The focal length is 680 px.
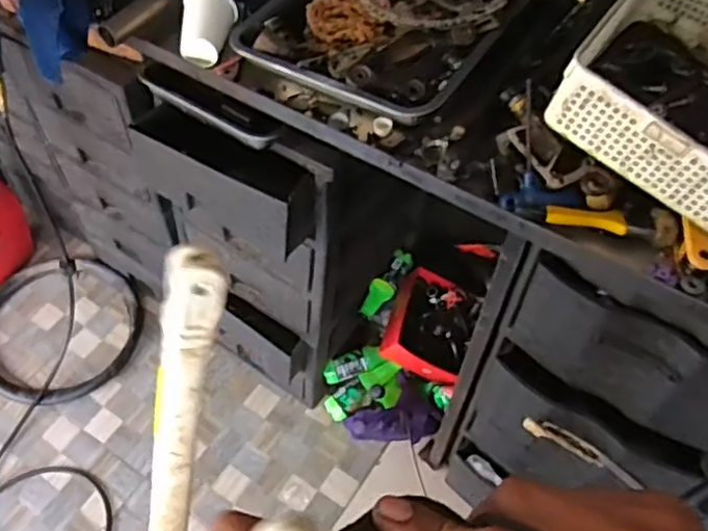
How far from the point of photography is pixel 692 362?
778 millimetres

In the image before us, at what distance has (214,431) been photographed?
4.886 feet

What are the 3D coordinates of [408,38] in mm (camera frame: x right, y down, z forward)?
(59, -259, 802)

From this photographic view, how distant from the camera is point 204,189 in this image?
104.9 cm

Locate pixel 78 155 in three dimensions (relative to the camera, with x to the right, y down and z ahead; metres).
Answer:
(-0.558, -0.222, 1.334)

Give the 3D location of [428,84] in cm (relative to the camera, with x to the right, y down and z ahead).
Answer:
(8.1, -20.2, 78.5)

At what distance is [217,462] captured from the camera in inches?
57.07

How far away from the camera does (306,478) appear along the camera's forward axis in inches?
56.77

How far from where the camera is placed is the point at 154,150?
3.455 feet

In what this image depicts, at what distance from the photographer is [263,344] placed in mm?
1356

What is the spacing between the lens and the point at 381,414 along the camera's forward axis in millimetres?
1350

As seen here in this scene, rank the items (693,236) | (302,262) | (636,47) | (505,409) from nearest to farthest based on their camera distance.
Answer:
(693,236) → (636,47) → (505,409) → (302,262)

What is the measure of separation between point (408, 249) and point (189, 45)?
0.818m

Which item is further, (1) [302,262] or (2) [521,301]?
(1) [302,262]

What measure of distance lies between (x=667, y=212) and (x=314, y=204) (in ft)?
1.522

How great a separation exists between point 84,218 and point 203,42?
2.576ft

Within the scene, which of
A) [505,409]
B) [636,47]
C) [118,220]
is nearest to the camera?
[636,47]

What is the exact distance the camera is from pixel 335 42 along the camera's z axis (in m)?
0.851

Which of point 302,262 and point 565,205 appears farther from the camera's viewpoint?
point 302,262

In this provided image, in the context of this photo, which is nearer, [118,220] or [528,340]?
[528,340]

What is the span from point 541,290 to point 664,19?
388mm

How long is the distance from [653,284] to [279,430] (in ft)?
3.137

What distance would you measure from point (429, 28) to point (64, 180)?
0.981 m
